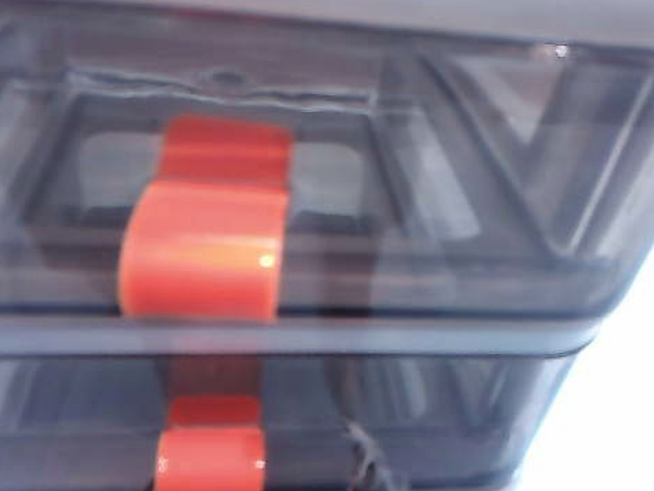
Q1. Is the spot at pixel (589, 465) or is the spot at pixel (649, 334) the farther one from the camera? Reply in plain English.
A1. Of the pair the spot at pixel (589, 465) and the spot at pixel (649, 334), the one farther out is the spot at pixel (649, 334).

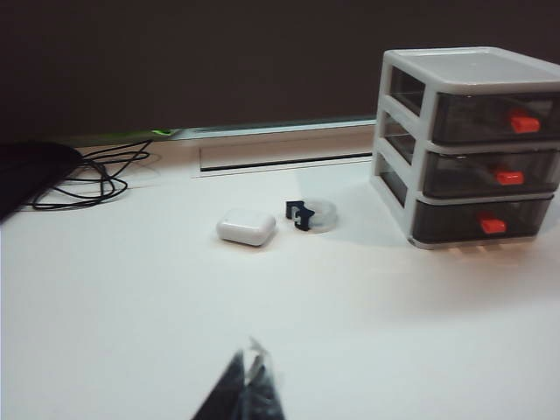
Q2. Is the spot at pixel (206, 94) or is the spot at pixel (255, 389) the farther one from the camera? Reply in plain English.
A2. Of the pair the spot at pixel (206, 94) and the spot at pixel (255, 389), the one farther out is the spot at pixel (206, 94).

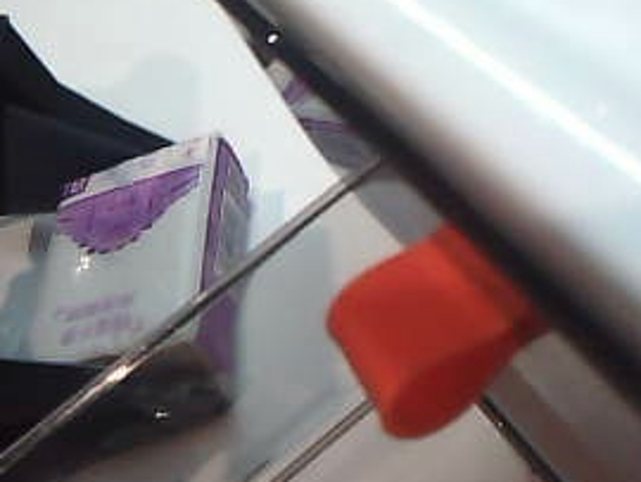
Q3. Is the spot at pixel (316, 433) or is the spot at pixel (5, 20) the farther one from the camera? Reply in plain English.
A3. Of the pair the spot at pixel (316, 433) and the spot at pixel (5, 20), the one farther out is the spot at pixel (5, 20).

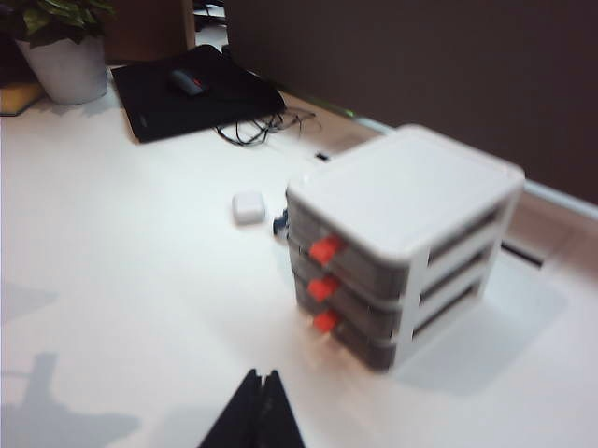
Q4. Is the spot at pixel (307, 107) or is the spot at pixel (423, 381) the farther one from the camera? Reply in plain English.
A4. Of the pair the spot at pixel (307, 107) and the spot at pixel (423, 381), the one farther out is the spot at pixel (307, 107).

